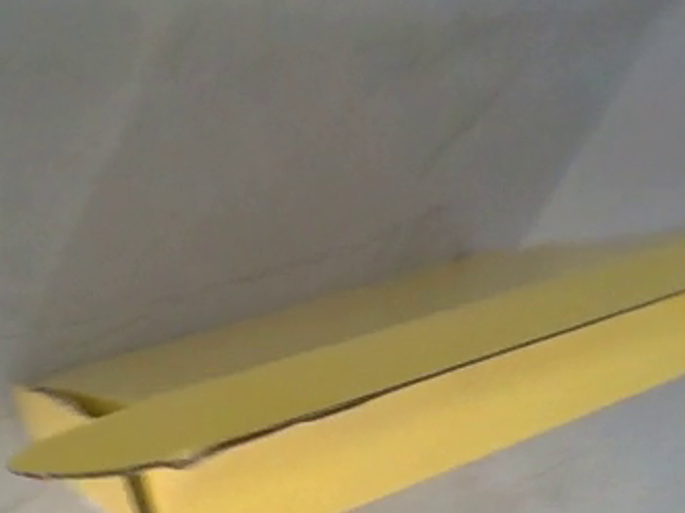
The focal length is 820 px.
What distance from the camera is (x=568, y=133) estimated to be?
40.9 cm

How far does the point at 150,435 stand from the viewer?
0.145m

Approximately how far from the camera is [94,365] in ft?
0.927

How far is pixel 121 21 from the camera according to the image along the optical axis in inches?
11.79

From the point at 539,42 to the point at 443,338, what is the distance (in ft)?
0.818

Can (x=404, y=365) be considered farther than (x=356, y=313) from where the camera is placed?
No

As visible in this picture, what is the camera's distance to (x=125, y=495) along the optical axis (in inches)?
6.36

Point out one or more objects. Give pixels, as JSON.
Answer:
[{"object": "paper box", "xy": [417, 391]}]

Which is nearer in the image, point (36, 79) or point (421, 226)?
point (36, 79)

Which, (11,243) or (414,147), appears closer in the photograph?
(11,243)

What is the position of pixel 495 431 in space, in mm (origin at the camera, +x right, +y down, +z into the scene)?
(38, 43, 204)

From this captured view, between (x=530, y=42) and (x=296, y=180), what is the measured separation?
0.141m

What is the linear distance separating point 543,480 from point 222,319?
0.182 metres

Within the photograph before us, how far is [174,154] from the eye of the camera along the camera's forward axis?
1.007 feet

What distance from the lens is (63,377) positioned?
273mm

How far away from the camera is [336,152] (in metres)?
0.343

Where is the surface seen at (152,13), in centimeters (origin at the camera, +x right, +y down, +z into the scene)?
(-7.1, -9.0, 30.6)

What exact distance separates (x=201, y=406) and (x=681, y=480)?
35.9 centimetres
